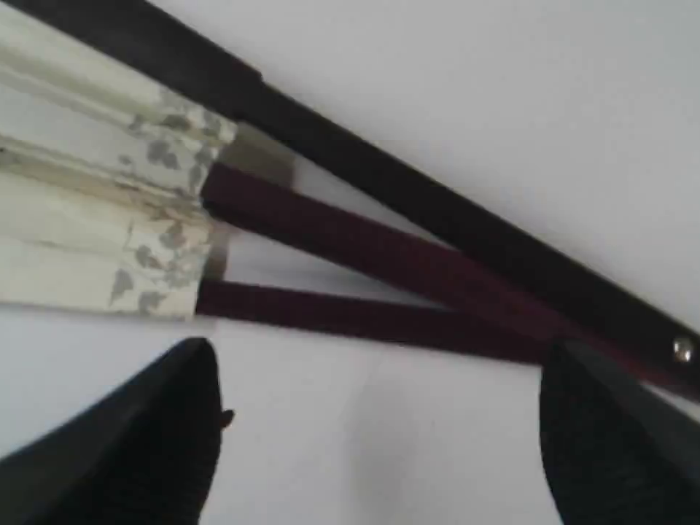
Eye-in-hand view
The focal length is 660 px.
### The rivet at (683,349) left or right of gripper?
right

### Horizontally in the photo, is the path from the maroon ribs at (372,255) to the rivet at (683,349) to the right or to the left?
right

### For the gripper to move toward the maroon ribs at (372,255), is the correct image-space direction up or down?
up

### Take the maroon ribs at (372,255) as the reference point: in the frame, is the rivet at (683,349) up or down from it?
down

